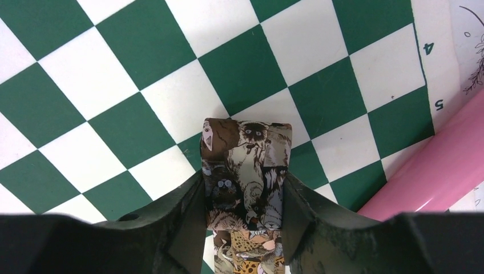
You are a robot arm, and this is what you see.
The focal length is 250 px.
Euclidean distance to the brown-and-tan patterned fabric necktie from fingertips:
2.9 cm.
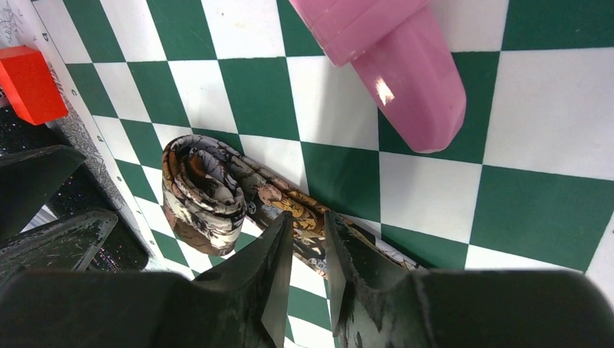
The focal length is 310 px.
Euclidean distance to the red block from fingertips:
23.4 cm.
